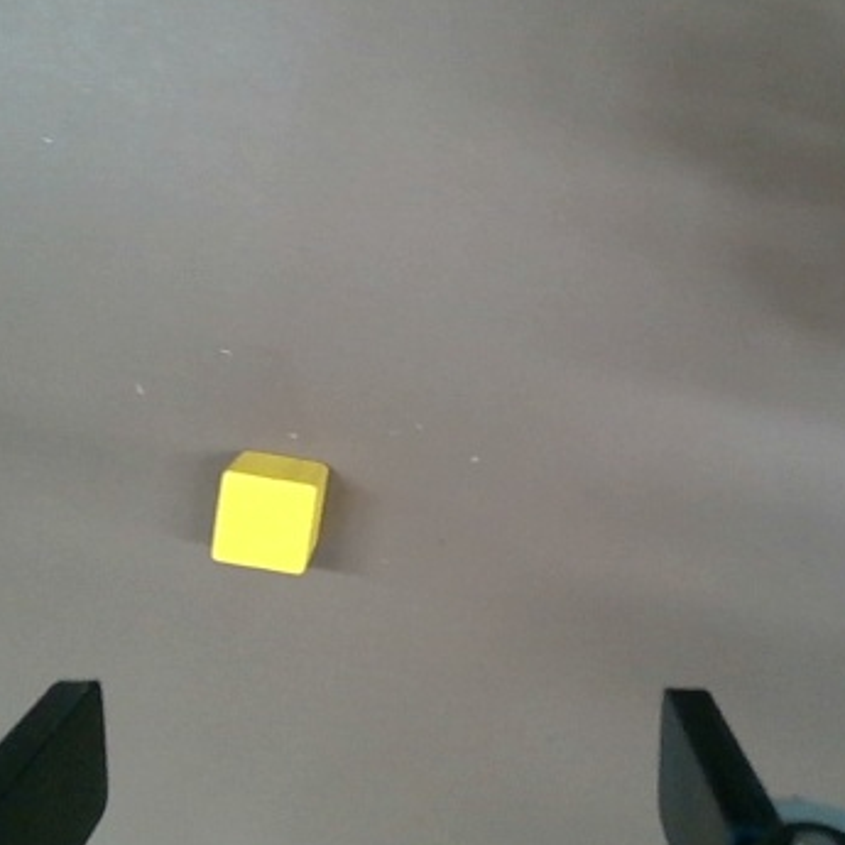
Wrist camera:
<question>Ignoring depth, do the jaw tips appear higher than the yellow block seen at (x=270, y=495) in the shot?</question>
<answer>No.</answer>
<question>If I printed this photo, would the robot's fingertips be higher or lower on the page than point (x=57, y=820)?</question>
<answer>Higher.</answer>
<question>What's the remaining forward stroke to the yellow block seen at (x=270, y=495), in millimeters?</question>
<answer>326 mm.</answer>
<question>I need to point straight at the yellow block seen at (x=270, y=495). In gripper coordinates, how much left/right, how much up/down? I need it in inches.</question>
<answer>3.2 in left, then 1.8 in down.</answer>
